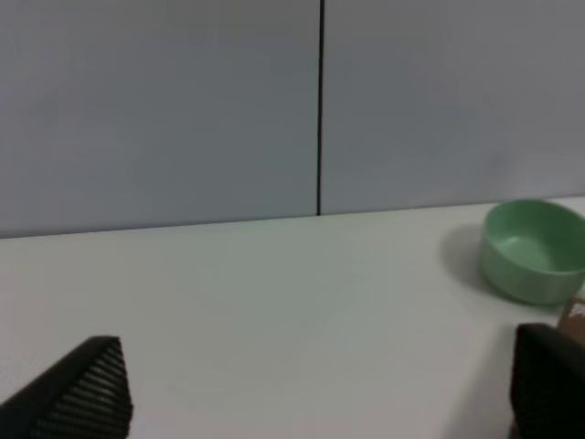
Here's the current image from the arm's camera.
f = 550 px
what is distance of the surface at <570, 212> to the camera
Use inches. Its depth is about 22.8 inches.
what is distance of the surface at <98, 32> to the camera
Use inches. Its depth is about 19.4 inches.
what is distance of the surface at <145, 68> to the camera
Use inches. Its depth is about 20.5 inches.
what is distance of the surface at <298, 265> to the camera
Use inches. Its depth is about 23.7 inches.
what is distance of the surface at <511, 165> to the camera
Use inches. Its depth is about 24.8 inches.
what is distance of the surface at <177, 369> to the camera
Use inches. Its depth is about 19.5 inches.
